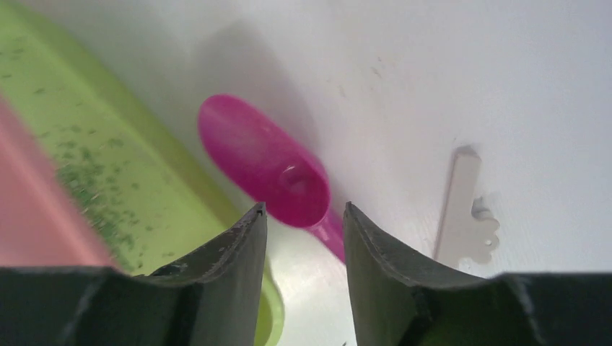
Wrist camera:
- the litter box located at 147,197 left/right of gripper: Left
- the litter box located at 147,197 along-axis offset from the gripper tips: 83 mm
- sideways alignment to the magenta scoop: 33 mm to the left
